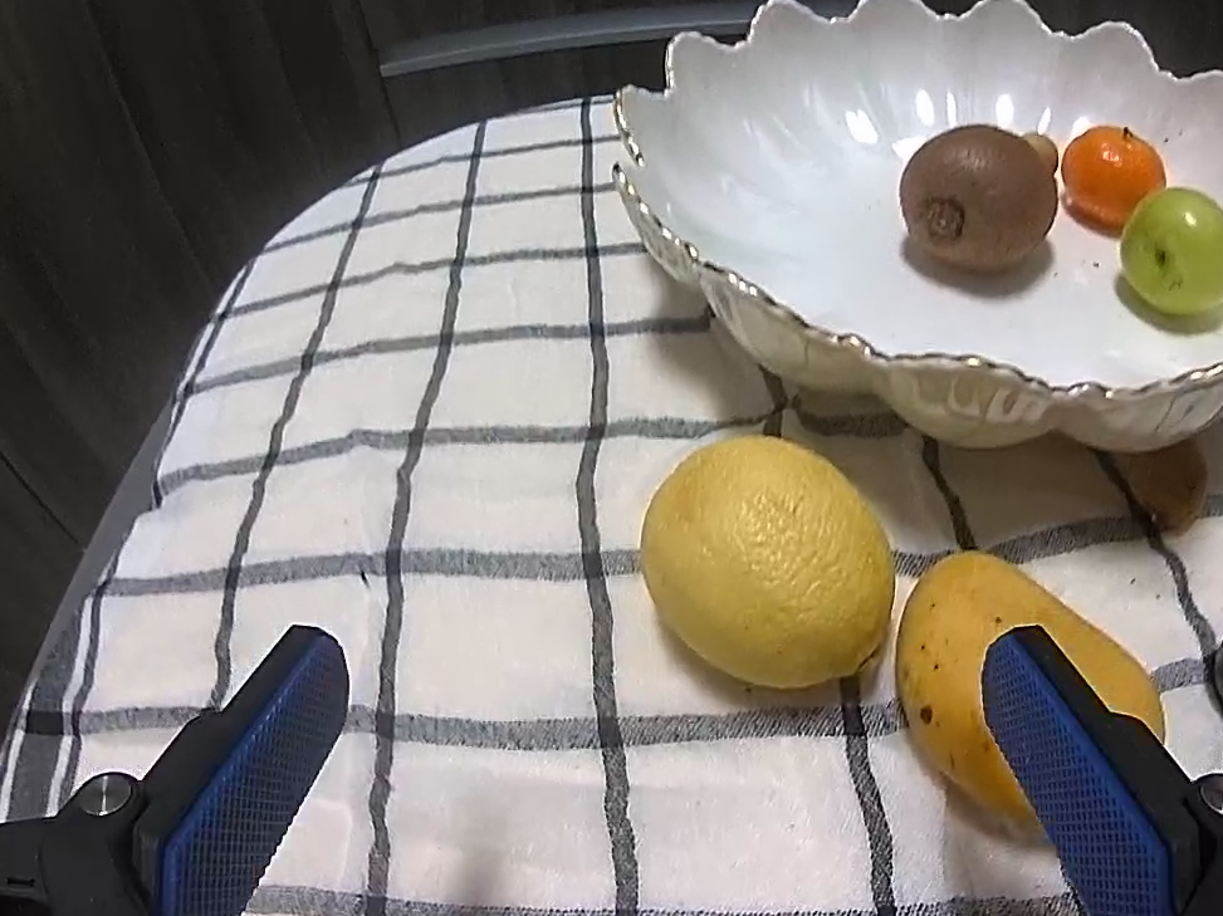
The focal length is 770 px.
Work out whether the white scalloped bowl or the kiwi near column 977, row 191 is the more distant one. The white scalloped bowl.
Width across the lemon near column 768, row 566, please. ~62 millimeters.
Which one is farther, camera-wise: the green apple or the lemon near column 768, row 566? The green apple.
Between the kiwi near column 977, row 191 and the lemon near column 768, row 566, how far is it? ~166 millimeters.
